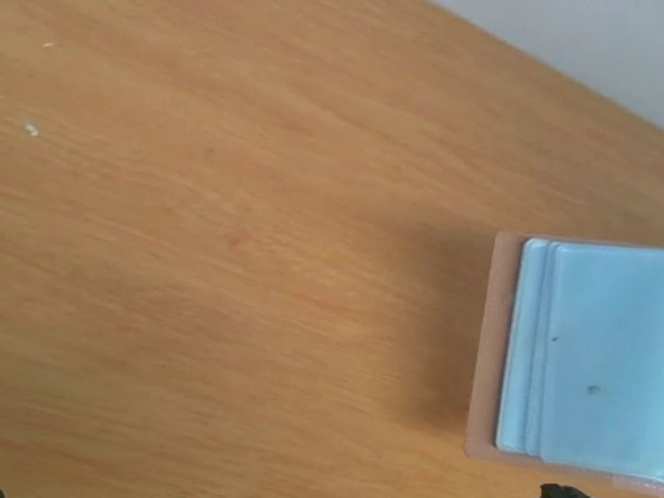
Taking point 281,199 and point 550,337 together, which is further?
point 281,199

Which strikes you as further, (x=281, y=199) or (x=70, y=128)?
(x=281, y=199)

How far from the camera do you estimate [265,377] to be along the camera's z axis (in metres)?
0.280

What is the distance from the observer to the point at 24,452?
0.213 metres

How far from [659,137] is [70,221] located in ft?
1.872

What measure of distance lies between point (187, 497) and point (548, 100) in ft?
1.535

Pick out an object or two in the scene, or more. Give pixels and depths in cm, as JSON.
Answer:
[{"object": "card holder", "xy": [616, 360], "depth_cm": 26.5}]

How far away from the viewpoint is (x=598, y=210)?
1.670 feet

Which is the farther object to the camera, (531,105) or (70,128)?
(531,105)

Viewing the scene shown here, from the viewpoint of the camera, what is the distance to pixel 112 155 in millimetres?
306

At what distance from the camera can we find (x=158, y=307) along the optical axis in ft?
0.895

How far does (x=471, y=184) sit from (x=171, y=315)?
0.246 metres

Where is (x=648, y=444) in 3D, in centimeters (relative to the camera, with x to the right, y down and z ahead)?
(12.1, 7.5, 24.9)

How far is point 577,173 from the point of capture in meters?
0.525

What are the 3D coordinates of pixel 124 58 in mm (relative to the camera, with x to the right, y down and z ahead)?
(-115, -105, 347)

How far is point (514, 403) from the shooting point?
27.1 cm

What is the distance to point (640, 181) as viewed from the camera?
22.44 inches

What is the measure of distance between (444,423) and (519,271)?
86mm
